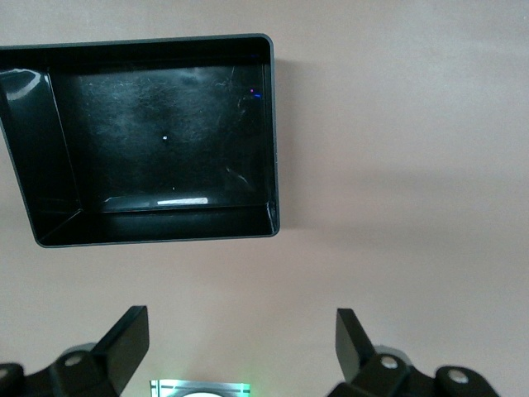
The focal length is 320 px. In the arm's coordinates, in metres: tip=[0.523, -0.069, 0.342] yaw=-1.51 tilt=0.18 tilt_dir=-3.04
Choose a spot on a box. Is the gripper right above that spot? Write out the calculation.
Box: pixel (273, 150)
Spot straight below the gripper: (255, 173)
Offset right in the image ≈ 0.025 m
Offset up in the image ≈ 0.049 m
Image right, in the arm's axes = (cos(yaw), sin(yaw)) = (cos(-1.51), sin(-1.51)) = (0.061, -0.998)
Image up, in the arm's axes = (-sin(yaw), cos(yaw)) = (0.998, 0.061)
Move = offset right · image right + offset up · image up = 0.025 · (0.061, -0.998) + 0.049 · (0.998, 0.061) = (0.050, -0.022) m
Goal = tip + move = (0.523, -0.069) + (0.050, -0.022) = (0.573, -0.091) m
Length of the move = √(0.050² + (-0.022)²) = 0.055 m
Lined up (within 0.02 m)? 0.055 ≥ 0.02, so no
